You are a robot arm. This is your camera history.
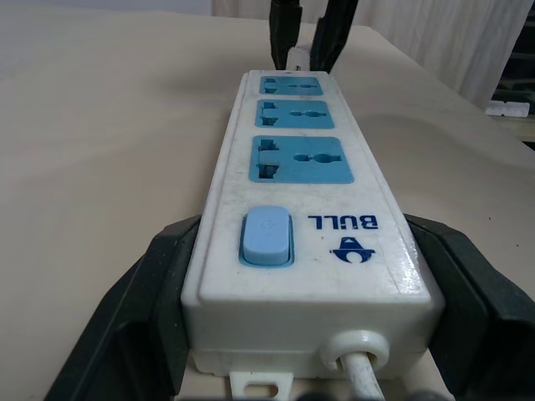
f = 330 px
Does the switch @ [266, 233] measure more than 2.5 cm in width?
No.
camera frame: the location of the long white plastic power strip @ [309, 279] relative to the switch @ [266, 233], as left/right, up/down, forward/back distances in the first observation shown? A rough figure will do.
Right by 1 cm, down by 1 cm, back by 1 cm.
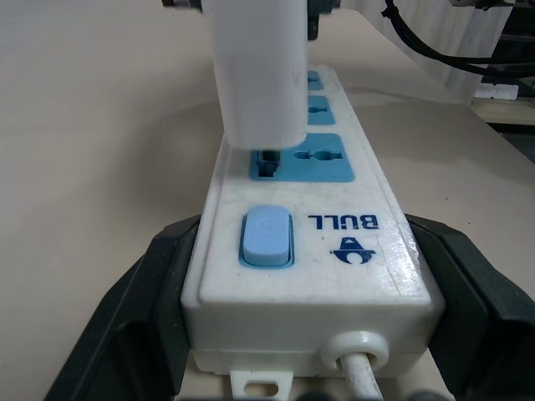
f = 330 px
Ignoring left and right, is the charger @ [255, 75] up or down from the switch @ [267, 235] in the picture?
Up.
